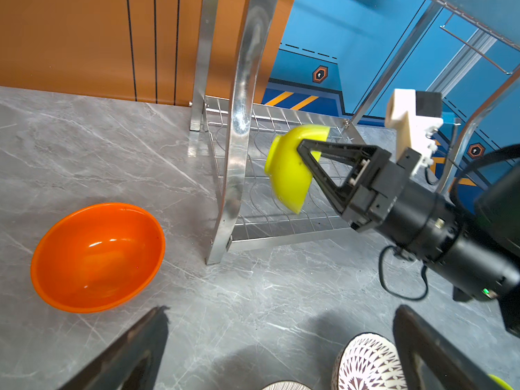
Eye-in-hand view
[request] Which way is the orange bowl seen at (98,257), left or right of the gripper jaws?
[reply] Left
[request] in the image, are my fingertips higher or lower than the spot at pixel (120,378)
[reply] Higher
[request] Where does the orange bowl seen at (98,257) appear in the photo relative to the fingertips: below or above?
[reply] Above
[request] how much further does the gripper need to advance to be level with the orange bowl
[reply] 139 mm
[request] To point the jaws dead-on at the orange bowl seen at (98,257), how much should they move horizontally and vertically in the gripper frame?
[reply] Left by 207 mm, down by 98 mm
